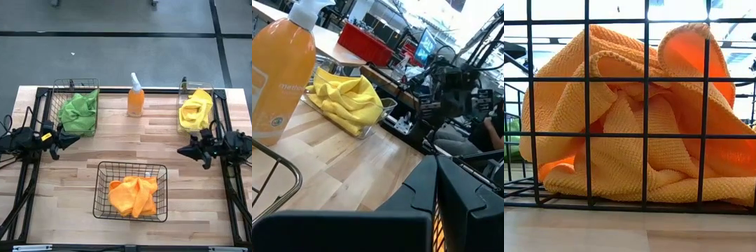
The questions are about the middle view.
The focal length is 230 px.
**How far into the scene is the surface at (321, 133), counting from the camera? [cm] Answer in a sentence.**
The camera's distance to the surface at (321, 133) comes out to 54.3 cm.

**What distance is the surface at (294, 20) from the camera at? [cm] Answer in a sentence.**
The surface at (294, 20) appears at a camera distance of 33.3 cm.

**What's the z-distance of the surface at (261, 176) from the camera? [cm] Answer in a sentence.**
Looking through the camera, the surface at (261, 176) is about 35.8 cm away.

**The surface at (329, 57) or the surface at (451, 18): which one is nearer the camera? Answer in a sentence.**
Comparing the surface at (329, 57) with the surface at (451, 18), the nearer to the camera is the surface at (329, 57).

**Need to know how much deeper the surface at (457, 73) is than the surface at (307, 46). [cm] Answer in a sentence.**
The front-to-back separation from the surface at (307, 46) back to the surface at (457, 73) is 18.7 cm.

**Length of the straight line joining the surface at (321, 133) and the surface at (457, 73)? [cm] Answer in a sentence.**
The surface at (321, 133) and the surface at (457, 73) are 35.4 cm apart.

